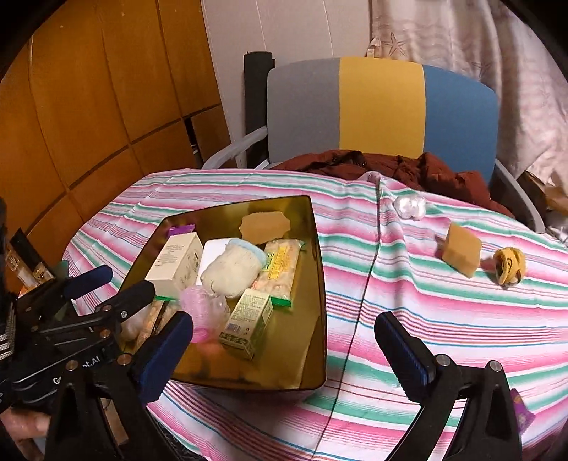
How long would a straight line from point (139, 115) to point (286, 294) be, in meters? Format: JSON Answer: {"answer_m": 1.137}
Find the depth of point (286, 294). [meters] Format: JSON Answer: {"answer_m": 0.249}
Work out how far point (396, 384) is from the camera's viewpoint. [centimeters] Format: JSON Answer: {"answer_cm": 16.7}
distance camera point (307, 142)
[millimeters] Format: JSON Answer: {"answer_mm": 947}
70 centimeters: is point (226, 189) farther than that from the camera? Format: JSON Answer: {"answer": false}
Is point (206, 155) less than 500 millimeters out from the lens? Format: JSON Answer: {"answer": false}
